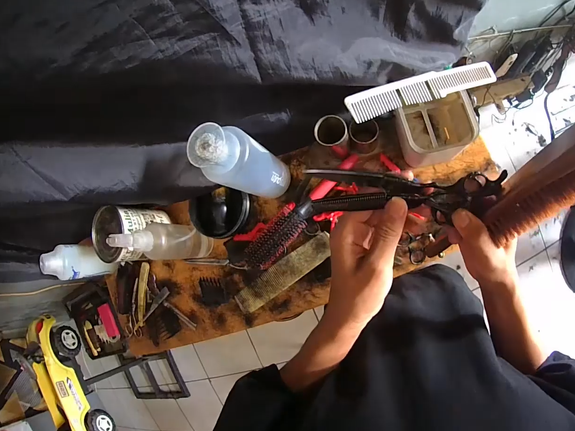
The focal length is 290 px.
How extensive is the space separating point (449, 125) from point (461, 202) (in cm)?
22.7

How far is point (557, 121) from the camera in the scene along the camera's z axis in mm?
957

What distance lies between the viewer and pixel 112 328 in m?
0.899

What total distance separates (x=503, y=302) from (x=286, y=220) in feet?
0.937

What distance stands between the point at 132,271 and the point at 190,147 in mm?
357

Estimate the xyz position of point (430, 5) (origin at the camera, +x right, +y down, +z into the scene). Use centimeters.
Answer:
(13.2, -21.3, 20.5)

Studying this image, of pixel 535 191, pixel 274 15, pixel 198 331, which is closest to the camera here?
pixel 535 191

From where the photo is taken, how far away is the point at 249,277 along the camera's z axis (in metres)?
0.442

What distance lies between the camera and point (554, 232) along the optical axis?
957 mm

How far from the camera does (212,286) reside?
1.505ft

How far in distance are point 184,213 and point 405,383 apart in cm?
43.7

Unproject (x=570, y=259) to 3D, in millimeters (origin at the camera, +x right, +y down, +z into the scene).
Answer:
(1373, 230, 894)

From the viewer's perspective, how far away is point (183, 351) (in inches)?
59.67

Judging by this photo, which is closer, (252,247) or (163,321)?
(252,247)

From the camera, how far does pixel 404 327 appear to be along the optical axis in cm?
30.4

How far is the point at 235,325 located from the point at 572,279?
1.566m

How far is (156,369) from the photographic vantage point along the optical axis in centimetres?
156.3

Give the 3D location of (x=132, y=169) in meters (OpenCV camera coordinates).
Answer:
(-0.184, -0.052, 0.301)

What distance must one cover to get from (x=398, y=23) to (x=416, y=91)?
91 millimetres

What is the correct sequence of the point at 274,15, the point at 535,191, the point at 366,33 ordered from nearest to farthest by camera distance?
the point at 535,191, the point at 274,15, the point at 366,33

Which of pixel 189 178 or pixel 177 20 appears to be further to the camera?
pixel 189 178

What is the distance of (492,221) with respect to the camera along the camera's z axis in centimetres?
19.6

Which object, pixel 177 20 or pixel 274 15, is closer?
pixel 177 20
